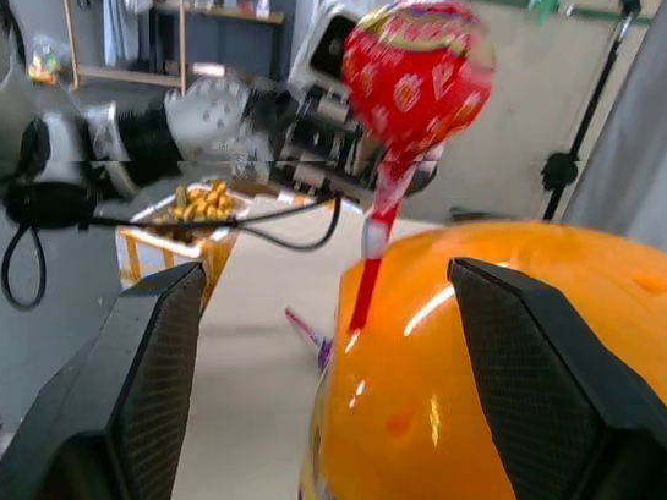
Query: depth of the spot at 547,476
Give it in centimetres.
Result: About 7.0 centimetres from the camera.
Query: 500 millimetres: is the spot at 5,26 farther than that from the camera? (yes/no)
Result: No.
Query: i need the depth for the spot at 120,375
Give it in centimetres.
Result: About 6.2 centimetres.
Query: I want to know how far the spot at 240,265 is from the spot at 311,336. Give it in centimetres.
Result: Around 12.2 centimetres, point to point.
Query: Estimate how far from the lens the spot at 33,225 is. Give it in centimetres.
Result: Roughly 36.3 centimetres from the viewpoint.
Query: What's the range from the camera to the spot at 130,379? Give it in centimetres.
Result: It's 6.1 centimetres away.
